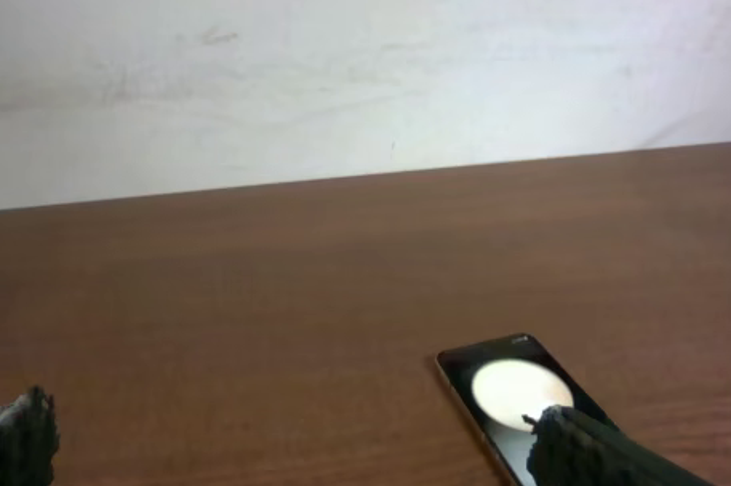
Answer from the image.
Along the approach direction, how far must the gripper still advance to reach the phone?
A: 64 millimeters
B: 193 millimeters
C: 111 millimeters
B

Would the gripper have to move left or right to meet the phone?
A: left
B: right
B

